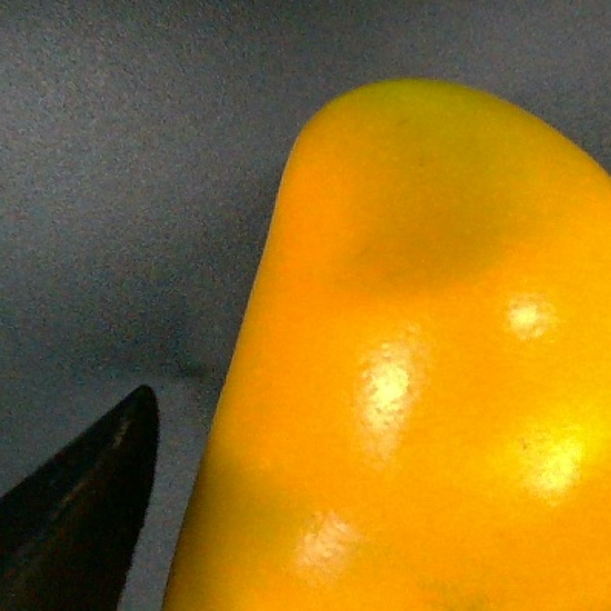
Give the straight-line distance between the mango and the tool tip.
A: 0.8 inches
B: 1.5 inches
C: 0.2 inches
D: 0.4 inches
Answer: B
